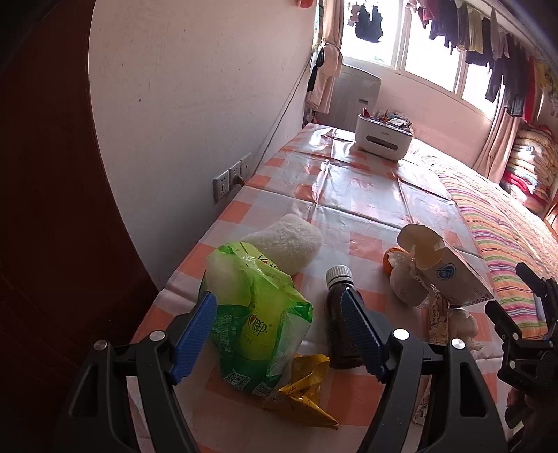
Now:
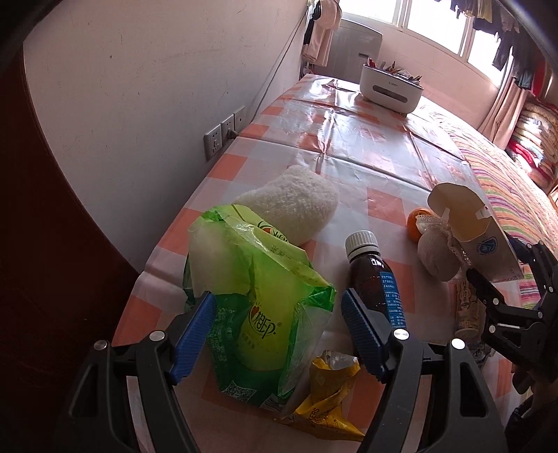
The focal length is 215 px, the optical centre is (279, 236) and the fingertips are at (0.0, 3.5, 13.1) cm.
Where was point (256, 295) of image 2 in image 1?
[254, 307]
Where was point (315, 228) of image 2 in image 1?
[302, 263]
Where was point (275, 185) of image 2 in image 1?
[272, 229]
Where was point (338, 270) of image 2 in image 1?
[320, 296]
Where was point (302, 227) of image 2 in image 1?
[291, 262]
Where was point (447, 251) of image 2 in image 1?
[412, 280]
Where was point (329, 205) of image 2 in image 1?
[313, 246]
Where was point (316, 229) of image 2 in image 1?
[302, 264]
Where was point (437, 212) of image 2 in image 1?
[406, 248]
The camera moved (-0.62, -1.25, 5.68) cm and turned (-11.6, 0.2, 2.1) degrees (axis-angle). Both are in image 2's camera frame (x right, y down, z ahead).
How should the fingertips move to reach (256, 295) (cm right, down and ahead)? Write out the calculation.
In image 1: (254, 307)
Lens distortion: small
Without the rotation = (254, 307) rotated by (11.6, -0.2, -2.1) degrees = (256, 262)
Disparity in y = 262 - 295 = -33 px
Pixels from centre = 262 - 236 = 26 px
Depth = (focal length · move down - pixels from centre · move ahead) / disparity = (215 · (-1.25) - 26 · 5.68) / (-33) = (-268.75 - 147.68) / (-33) = -416.43 / (-33) = 12.6 cm
Right of the camera ≈ -1.4 cm
Down from the camera ≈ 3.6 cm
Offset = (right, down, depth) - fingertips = (-1.4, 3.6, 12.6) - (0.0, 3.5, 13.1) = (-1.4, 0.1, -0.5) cm
Between the fingers? yes
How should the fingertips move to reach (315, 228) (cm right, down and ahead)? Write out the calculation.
In image 1: (302, 263)
Lens distortion: small
Without the rotation = (302, 263) rotated by (11.6, -0.2, -2.1) degrees = (301, 218)
Disparity in x = 301 - 315 = -14 px
Pixels from centre = 301 - 279 = 22 px
Depth = (focal length · move right - pixels from centre · move ahead) / disparity = (215 · (-0.62) - 22 · 5.68) / (-14) = (-133.3 - 124.96) / (-14) = -258.26 / (-14) = 18.4 cm
Right of the camera = (x - centre x) · depth / focal length = (315 - 279) · 18.4 / 215 = 3.1 cm
Down from the camera = (y - centre y) · depth / focal length = (228 - 236) · 18.4 / 215 = -0.7 cm
Offset = (right, down, depth) - fingertips = (3.1, -0.7, 18.4) - (0.0, 3.5, 13.1) = (3.1, -4.2, 5.3) cm
Between the fingers? no
